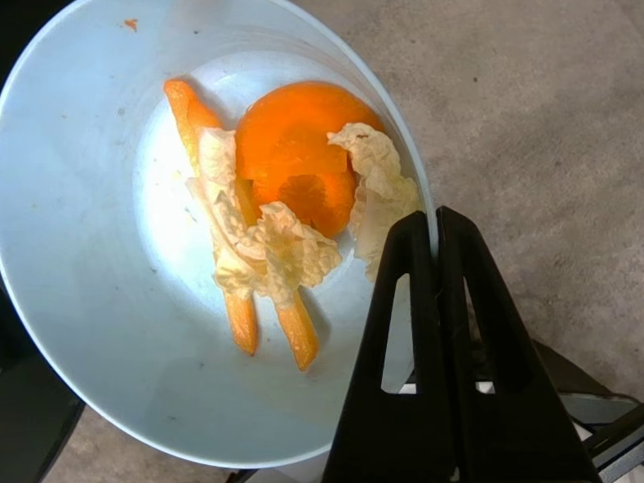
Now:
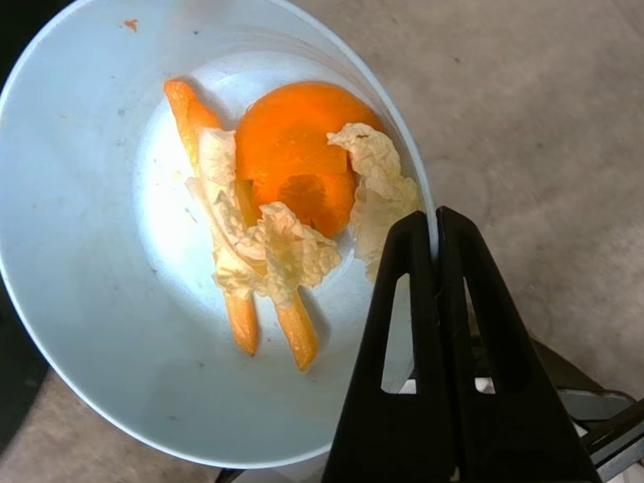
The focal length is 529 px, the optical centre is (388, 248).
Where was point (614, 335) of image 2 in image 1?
[632, 351]
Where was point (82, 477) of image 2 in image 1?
out of view
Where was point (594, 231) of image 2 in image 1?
[612, 247]
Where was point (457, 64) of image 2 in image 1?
[475, 83]
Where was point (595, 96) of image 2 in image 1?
[613, 114]
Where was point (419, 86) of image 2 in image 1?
[437, 105]
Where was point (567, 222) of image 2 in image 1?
[585, 238]
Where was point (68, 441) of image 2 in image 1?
[90, 455]
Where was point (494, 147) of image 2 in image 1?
[512, 164]
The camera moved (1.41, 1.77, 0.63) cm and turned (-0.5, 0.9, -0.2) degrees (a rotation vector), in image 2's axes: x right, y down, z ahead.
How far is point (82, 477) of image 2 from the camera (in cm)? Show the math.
Match in image 1: out of view, so can't triangulate
Estimated depth ≈ 90.6 cm
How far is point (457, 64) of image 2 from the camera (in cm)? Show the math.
Match in image 1: (475, 83)
Lens distortion: small
Without the rotation = (475, 83) rotated by (0.5, -0.9, 0.2) degrees = (467, 79)
Disparity in y = 79 − 64 = 15 px
Pixels from centre = 79 − 248 = -169 px
Depth = (focal length × move down − pixels from centre × move ahead) / disparity = (529 × 1.77 − (-169) × 0.63) / 15 = (936.33 − (-106.47)) / 15 = 1042.8 / 15 = 69.5 cm
